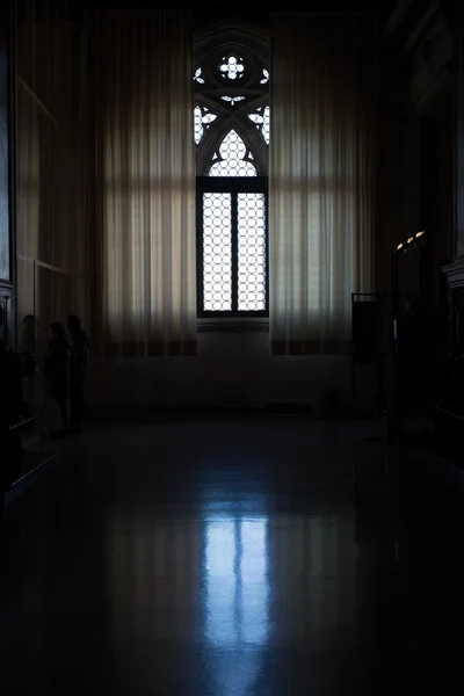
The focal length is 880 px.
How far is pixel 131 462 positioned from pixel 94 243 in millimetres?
5815

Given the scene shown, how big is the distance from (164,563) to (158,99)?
9.86m

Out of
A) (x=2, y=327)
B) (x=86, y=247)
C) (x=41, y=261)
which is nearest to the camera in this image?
(x=2, y=327)

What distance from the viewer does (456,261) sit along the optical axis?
7547 mm

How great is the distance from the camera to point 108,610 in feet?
11.4

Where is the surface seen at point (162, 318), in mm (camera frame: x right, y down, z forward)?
(-1008, -432, 12867)

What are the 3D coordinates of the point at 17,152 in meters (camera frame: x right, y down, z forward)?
(-2.15, -1.97, 8.87)

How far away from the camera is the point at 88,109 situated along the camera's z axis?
1280 cm

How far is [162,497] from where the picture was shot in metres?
5.99

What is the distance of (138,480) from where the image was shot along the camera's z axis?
669cm

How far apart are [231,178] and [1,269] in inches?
279

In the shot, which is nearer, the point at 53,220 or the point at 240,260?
the point at 53,220

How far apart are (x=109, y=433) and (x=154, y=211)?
13.3 ft

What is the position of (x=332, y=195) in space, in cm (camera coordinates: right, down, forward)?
(147, -224, 1291)

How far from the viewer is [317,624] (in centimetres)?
329

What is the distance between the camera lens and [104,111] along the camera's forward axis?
12.8m

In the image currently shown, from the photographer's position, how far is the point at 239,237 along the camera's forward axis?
13.5 meters

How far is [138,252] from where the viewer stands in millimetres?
12891

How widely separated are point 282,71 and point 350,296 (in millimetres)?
3465

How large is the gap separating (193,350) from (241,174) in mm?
2880

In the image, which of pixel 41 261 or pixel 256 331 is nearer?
pixel 41 261

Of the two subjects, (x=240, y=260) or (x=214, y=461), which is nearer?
(x=214, y=461)

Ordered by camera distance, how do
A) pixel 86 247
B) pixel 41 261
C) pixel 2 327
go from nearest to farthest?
1. pixel 2 327
2. pixel 41 261
3. pixel 86 247
